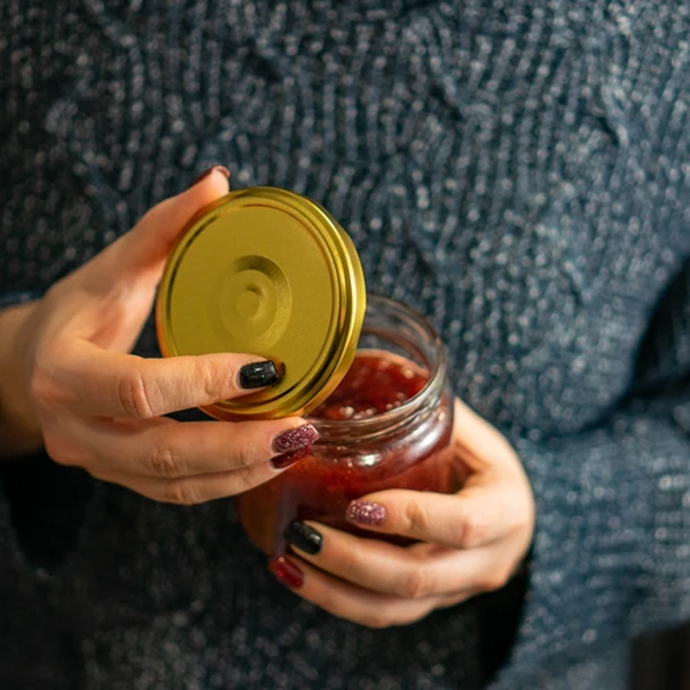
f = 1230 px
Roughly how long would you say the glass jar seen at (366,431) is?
9.4 centimetres

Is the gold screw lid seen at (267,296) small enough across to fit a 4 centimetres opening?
no

